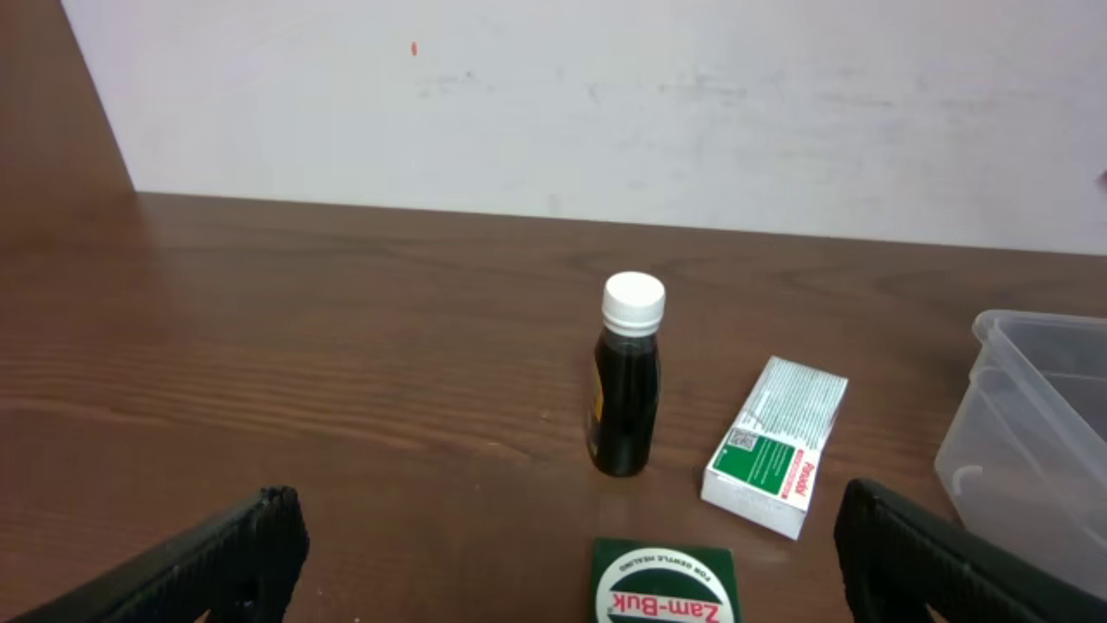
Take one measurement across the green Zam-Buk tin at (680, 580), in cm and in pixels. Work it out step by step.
Actual span ≈ 6.2 cm
Endpoints: (592, 580), (735, 580)
Span in pixels = 735 - 592 = 143 px
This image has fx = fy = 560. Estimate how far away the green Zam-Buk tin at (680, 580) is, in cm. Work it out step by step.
Distance from the camera = focal length * actual span / span in pixels = 560 * 6.2 / 143 = 24.3 cm
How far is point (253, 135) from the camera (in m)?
0.604
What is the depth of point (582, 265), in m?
0.529
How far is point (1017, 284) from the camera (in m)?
0.522
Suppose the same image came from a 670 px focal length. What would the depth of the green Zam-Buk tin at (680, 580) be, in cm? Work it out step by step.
Distance from the camera = focal length * actual span / span in pixels = 670 * 6.2 / 143 = 29.0 cm
